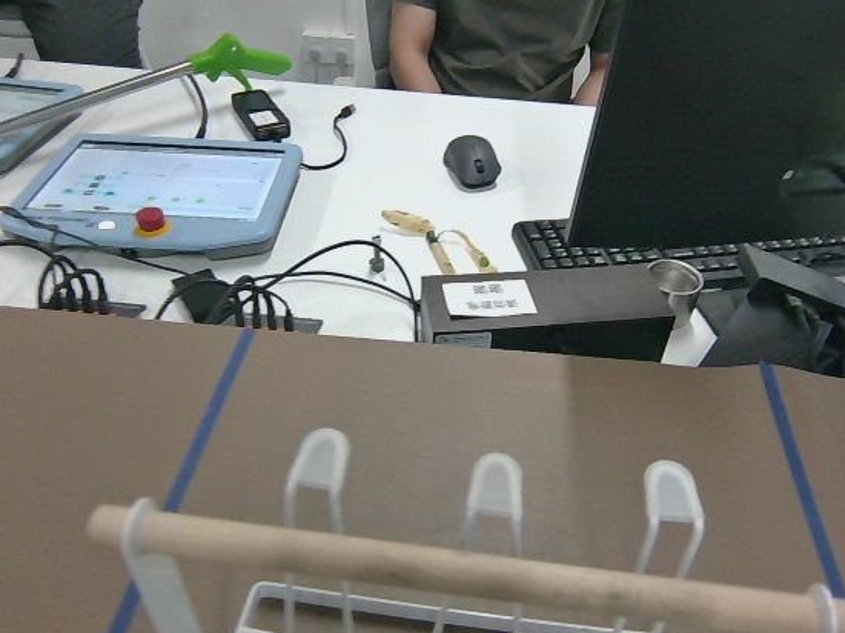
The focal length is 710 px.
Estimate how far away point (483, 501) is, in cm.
26.2
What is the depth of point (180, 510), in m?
0.43
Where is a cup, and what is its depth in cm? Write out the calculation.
Pixel: (678, 278)
Edges: (669, 258), (692, 312)
Span in the image = sqrt((692 - 669)^2 + (312 - 258)^2) = 59 px
Real span ≈ 6.1 cm
Depth = focal length * real span / span in the image = 710 * 6.1 / 59 = 73.4 cm
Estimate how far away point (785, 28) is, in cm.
49.4
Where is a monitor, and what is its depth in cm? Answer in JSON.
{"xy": [781, 54], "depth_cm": 50.8}
